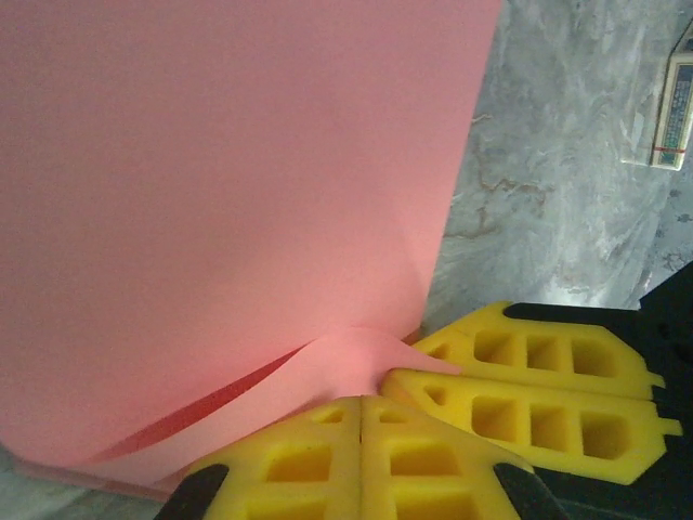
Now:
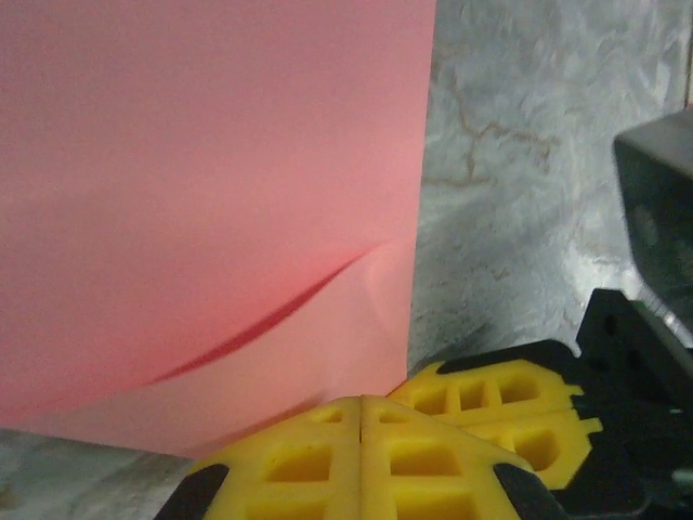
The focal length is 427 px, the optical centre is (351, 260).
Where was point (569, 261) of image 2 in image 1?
[549, 293]
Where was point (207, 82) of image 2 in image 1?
[285, 165]
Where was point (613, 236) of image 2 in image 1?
[586, 268]
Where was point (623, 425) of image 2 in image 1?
moved
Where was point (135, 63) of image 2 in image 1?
[230, 153]
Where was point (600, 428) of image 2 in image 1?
moved
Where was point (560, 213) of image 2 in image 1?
[547, 252]
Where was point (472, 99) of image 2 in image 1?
[490, 159]
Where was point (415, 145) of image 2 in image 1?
[441, 205]
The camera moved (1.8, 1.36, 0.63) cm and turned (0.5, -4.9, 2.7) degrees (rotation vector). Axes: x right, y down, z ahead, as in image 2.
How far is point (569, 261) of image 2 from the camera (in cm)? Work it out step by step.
In image 1: (549, 293)
Lens distortion: small
Without the rotation = (549, 293) rotated by (-0.5, 4.9, -2.7) degrees = (597, 288)
Shift in x = 597 - 569 = 28 px
Pixels from centre = 597 - 351 = 246 px
Depth = (focal length * move right - pixels from centre * move ahead) / shift = (427 * 1.8 - 246 * 0.63) / 28 = (768.6 - 154.98) / 28 = 613.62 / 28 = 21.9 cm
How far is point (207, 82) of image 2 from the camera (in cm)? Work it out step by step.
In image 1: (285, 165)
Lens distortion: small
Without the rotation = (285, 165) rotated by (-0.5, 4.9, -2.7) degrees = (318, 172)
Shift in x = 318 - 207 = 111 px
Pixels from centre = 318 - 351 = -33 px
Depth = (focal length * move right - pixels from centre * move ahead) / shift = (427 * 1.8 - (-33) * 0.63) / 111 = (768.6 - (-20.79)) / 111 = 789.39 / 111 = 7.1 cm
